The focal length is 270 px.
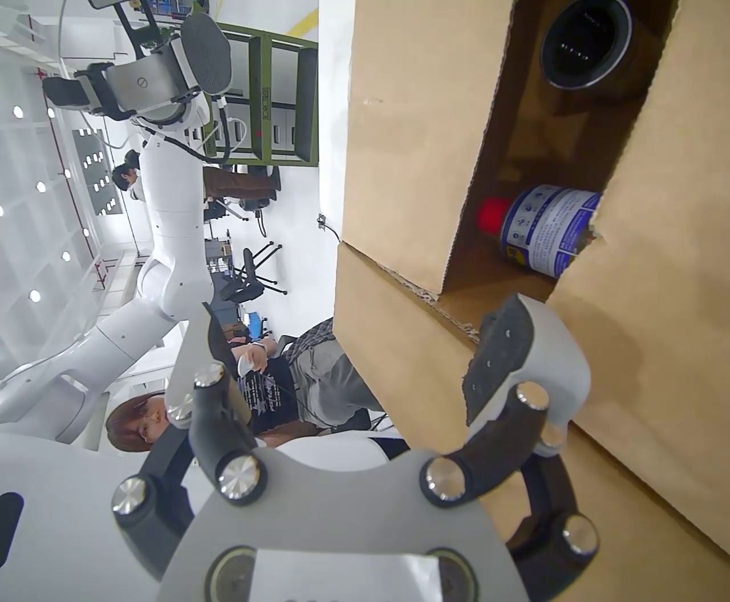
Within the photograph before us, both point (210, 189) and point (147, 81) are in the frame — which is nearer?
point (147, 81)

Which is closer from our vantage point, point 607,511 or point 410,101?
point 607,511

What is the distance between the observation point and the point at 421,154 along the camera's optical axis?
0.167 metres

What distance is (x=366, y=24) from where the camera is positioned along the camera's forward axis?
0.176 metres

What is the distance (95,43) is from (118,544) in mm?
7030

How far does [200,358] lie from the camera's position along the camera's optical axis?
8.9 centimetres

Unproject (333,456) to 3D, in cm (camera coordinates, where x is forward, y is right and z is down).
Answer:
(39.0, -4.0, 24.5)

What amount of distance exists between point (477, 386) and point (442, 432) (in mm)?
113

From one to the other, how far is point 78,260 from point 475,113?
7.369m

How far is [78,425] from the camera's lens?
15.03 inches

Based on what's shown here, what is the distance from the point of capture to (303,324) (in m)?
2.829

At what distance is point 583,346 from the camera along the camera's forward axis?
10.2 centimetres

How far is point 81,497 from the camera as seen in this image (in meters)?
0.242

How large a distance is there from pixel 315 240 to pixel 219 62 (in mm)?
2074

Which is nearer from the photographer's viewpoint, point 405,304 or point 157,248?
point 405,304

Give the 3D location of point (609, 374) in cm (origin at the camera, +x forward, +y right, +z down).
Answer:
(9.6, 9.5, 3.2)

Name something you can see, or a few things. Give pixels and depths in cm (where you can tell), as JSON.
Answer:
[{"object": "blue-and-white can", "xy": [548, 229], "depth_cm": 18.3}, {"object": "dark round-lidded container", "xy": [585, 43]}]

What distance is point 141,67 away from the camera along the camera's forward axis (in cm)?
22.4
